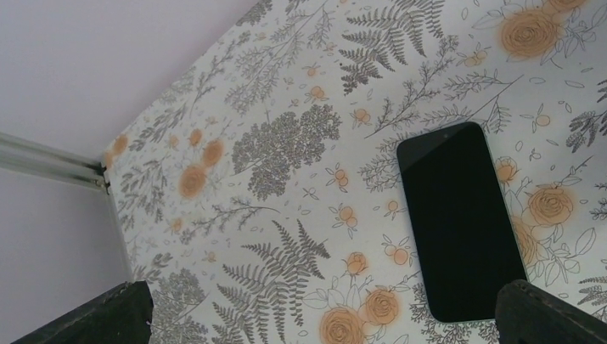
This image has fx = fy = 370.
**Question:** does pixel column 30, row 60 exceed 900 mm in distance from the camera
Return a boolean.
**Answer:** false

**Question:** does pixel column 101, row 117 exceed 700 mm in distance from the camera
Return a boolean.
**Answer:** false

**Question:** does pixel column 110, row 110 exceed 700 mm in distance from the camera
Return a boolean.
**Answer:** false

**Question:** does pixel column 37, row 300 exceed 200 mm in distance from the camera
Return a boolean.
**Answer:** true

